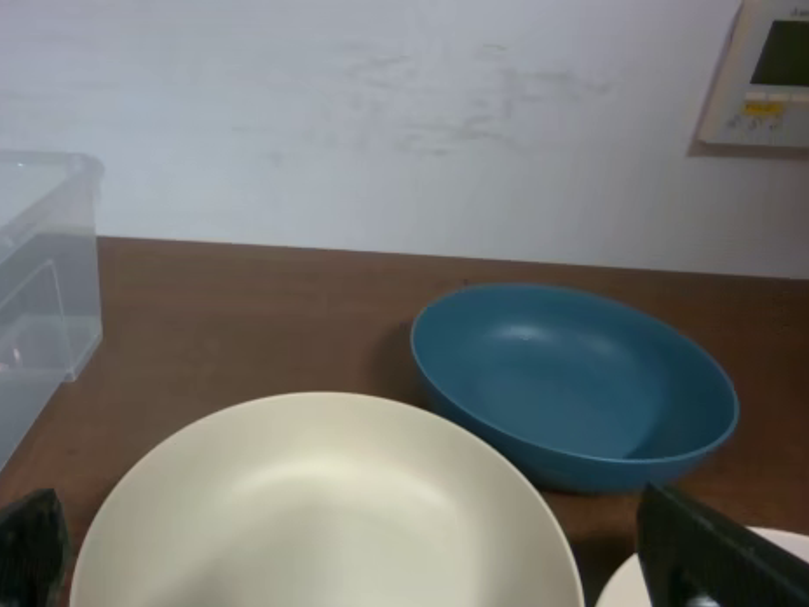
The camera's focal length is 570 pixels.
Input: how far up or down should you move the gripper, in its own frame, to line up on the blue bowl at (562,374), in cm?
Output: 15.3 down
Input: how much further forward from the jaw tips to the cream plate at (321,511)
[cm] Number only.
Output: 16.4
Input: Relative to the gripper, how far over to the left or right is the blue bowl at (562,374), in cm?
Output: 17.0 to the right
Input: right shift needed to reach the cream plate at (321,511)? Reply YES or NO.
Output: NO.
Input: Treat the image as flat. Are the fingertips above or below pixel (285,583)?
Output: Above.
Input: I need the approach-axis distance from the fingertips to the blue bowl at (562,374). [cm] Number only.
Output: 30.5
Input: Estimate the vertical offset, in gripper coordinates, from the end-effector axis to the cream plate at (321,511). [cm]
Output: 15.6 down
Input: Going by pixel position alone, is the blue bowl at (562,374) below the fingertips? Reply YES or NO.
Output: NO.
